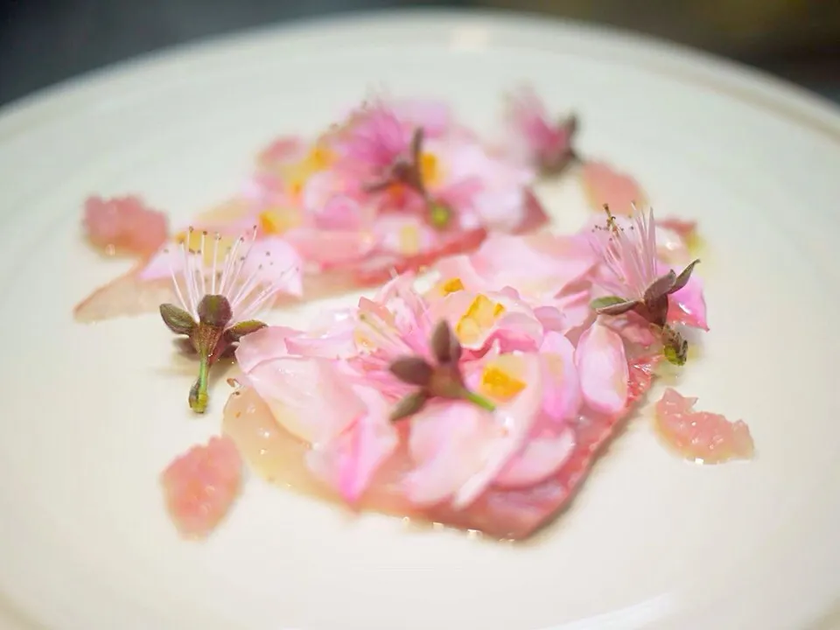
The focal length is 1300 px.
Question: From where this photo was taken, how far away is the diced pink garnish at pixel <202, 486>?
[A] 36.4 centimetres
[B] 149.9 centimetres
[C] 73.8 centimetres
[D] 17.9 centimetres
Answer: D

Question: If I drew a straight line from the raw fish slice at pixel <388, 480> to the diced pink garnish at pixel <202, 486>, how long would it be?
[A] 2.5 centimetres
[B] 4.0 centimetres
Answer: A

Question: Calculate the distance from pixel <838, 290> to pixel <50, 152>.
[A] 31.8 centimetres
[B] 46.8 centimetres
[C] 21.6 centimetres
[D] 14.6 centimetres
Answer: D

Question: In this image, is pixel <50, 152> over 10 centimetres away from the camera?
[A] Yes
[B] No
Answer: A

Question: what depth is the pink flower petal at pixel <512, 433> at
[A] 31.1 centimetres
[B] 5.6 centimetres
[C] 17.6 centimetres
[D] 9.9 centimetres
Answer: C

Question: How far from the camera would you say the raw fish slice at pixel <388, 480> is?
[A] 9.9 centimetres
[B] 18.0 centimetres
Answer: B

